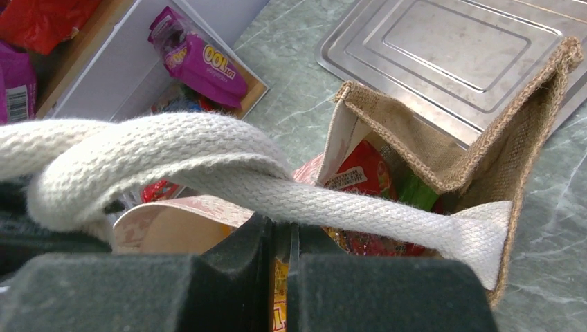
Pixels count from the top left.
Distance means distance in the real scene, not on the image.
* **distance between the point at 68,193 and the point at 107,37:** 35.9 cm
* **the point at 511,278 → the point at 193,52 length:** 49.9 cm
* **the point at 511,278 observed depth:** 31.4 cm
* **distance from the point at 117,289 to the point at 112,56:** 61.4 cm
* **range to the point at 107,37:** 34.6 cm
